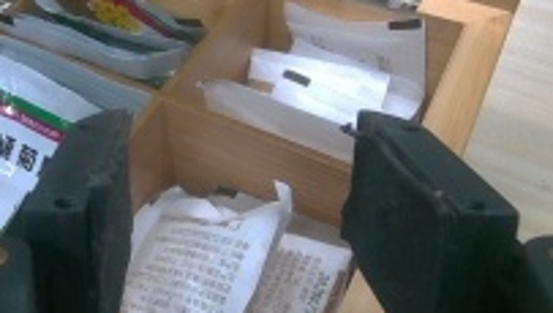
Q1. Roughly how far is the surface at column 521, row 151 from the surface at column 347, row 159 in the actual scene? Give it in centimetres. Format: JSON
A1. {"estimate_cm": 13.0}

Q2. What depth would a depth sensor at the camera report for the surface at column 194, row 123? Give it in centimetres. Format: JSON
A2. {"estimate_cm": 16.8}

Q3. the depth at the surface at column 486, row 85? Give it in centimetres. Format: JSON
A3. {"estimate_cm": 17.3}

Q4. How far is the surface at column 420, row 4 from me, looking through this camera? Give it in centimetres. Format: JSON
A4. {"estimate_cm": 19.5}

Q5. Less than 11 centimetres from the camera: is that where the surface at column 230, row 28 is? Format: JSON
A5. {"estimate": false}

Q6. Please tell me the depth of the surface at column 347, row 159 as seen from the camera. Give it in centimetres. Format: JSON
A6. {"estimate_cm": 15.6}

